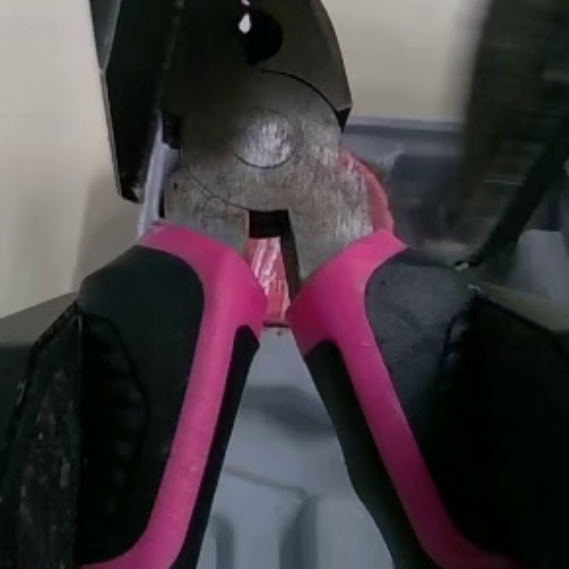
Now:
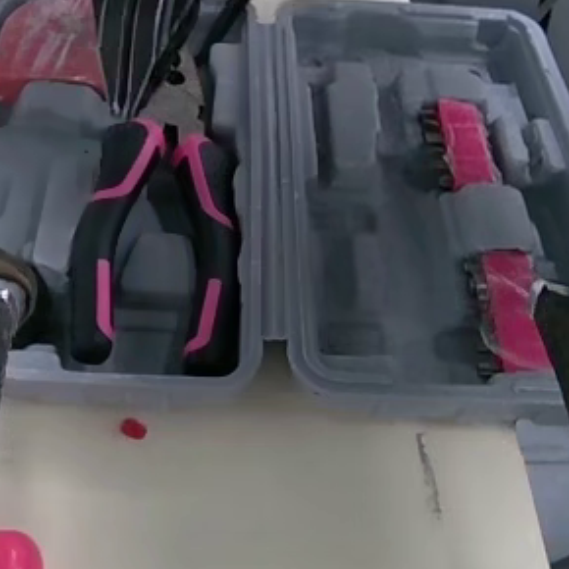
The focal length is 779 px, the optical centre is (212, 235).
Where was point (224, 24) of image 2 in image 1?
[533, 192]
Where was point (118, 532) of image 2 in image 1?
out of view
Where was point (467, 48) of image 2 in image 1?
out of view
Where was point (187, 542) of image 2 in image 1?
out of view
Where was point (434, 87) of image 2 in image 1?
out of view
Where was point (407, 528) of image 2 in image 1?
out of view
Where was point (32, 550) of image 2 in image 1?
out of view
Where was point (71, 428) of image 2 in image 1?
out of view
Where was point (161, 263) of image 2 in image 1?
out of view
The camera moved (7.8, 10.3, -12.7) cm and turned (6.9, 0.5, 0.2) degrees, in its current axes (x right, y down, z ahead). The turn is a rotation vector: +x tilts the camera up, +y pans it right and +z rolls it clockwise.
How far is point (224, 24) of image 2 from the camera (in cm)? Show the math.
Same point in image 1: (533, 192)
Lens distortion: small
Corrected for the turn = (533, 192) rotated by (-6.9, -0.5, -0.2) degrees = (525, 285)
Shift in x = 525 - 224 = 301 px
Pixels from centre = 525 - 212 = 313 px
Depth = (focal length * move right - pixels from centre * move ahead) / shift = (779 * 7.8 - 313 * (-12.7)) / 301 = (6076.2 - (-3975.1)) / 301 = 10051.3 / 301 = 33.4 cm
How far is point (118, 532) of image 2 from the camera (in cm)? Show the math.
Same point in image 1: out of view, so can't triangulate
Depth ~ 21.3 cm
